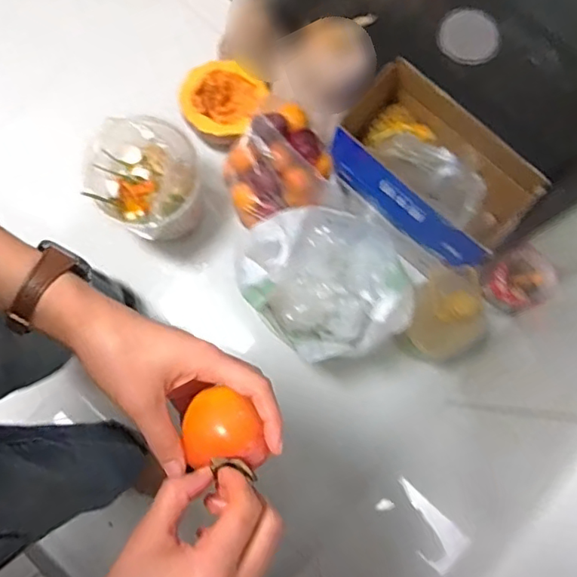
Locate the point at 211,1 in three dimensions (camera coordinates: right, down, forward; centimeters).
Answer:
(-27.0, -100.8, 196.4)

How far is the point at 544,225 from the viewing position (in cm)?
105.0

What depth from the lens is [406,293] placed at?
1052 mm

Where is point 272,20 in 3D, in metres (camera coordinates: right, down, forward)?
(-0.042, -0.724, 1.509)

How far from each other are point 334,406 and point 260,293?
20.55 inches

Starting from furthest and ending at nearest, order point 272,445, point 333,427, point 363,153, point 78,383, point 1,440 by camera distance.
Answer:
point 78,383, point 333,427, point 363,153, point 1,440, point 272,445

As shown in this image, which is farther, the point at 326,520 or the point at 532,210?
the point at 326,520

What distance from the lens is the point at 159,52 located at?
81.80 inches

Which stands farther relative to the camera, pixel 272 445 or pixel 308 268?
pixel 308 268

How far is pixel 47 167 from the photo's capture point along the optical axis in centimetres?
224.5

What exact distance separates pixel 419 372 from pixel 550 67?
738mm

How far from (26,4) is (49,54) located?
0.565 feet

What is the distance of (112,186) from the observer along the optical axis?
1266mm

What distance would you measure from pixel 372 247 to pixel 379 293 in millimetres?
177

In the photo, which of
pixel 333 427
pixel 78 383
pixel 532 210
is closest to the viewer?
pixel 532 210

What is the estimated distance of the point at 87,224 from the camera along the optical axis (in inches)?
89.88

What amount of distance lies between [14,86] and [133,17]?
0.53 m

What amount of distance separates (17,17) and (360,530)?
2.05 metres

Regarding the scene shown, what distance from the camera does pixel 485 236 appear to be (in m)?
1.34

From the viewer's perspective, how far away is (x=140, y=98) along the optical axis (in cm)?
215.4

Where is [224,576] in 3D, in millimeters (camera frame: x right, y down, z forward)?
(-35, 158, 308)

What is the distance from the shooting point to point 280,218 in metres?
1.12
